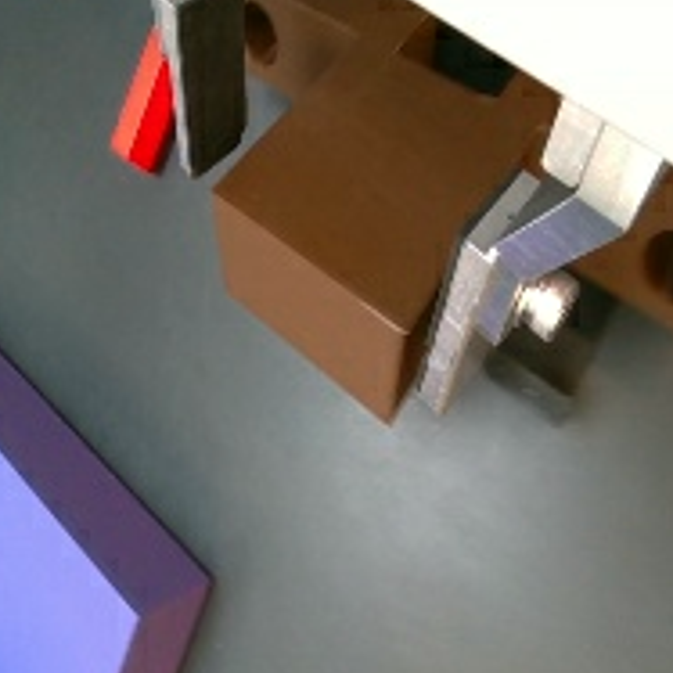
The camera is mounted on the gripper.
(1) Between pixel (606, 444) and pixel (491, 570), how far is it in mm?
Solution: 51
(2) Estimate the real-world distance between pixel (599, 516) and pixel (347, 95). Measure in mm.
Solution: 134
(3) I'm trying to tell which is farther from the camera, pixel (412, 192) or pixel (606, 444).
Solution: pixel (606, 444)
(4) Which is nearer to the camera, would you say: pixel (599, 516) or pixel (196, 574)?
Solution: pixel (599, 516)
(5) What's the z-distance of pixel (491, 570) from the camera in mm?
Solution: 207
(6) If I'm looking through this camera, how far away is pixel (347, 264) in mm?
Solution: 137
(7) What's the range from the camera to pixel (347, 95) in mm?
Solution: 169
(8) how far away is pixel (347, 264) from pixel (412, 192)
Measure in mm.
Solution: 26
